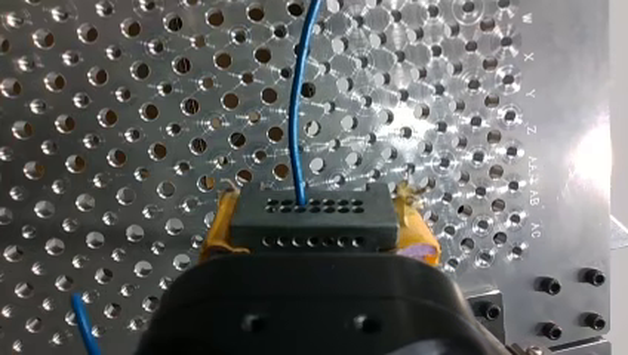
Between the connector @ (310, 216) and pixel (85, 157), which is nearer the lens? the connector @ (310, 216)
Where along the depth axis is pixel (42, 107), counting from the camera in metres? 0.228 m
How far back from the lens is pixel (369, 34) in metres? 0.241 m
